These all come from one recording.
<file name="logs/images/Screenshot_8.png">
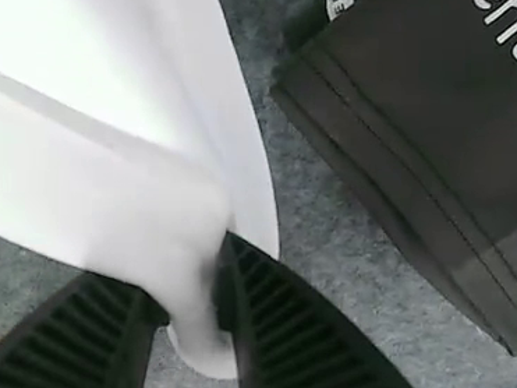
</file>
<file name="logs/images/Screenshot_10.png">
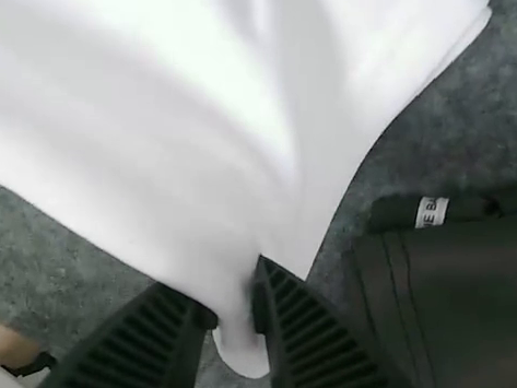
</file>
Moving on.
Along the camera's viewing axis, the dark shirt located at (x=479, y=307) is 0.191m out.
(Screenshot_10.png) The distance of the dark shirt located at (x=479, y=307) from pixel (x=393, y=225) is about 0.048m.
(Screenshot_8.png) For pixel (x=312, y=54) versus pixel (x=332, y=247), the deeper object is pixel (x=332, y=247).
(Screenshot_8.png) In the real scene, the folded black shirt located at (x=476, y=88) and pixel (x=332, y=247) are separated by 0.084m, point to point.
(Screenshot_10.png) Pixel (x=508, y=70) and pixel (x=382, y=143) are 0.049m apart.
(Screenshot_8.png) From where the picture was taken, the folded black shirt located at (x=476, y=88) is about 0.212m away.
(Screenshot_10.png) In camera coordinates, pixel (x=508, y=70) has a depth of 0.170m.
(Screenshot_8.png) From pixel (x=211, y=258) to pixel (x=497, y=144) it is 0.129m.
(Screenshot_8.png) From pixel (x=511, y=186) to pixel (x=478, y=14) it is 0.060m.
